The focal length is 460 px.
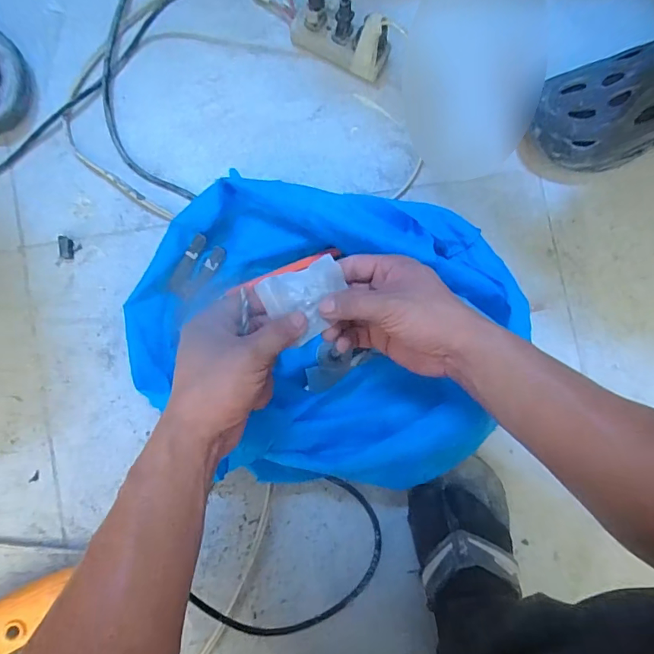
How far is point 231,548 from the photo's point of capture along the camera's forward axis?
1.611ft

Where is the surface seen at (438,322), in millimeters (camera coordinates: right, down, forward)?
(80, -4, 326)

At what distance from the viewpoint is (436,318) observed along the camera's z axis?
32.5 centimetres

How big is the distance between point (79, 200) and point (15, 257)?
91mm

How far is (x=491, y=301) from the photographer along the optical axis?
42.5 centimetres

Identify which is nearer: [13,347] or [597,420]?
[597,420]

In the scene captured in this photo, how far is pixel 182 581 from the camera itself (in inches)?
10.53

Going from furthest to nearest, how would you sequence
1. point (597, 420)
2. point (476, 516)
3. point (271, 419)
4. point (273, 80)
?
point (273, 80) > point (476, 516) > point (271, 419) > point (597, 420)

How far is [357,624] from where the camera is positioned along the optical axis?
492 millimetres

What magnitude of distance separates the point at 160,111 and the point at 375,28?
0.829 feet

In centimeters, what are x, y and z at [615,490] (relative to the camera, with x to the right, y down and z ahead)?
(18.4, 10.5, 29.1)

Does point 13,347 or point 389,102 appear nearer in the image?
point 13,347

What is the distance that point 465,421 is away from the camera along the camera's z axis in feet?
1.370

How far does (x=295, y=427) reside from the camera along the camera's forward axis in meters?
0.407

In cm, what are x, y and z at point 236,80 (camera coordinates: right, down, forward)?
(-10.5, -28.6, 52.9)

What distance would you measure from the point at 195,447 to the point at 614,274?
20.30 inches

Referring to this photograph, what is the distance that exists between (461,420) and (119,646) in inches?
11.97

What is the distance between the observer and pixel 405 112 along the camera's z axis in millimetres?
542

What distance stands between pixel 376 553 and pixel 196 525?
0.282 m

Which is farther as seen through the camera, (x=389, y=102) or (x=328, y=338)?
(x=389, y=102)

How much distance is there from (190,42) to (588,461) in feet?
1.884

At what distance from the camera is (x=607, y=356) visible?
53.8cm

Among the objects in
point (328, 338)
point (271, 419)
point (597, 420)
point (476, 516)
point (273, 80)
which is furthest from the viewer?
point (273, 80)
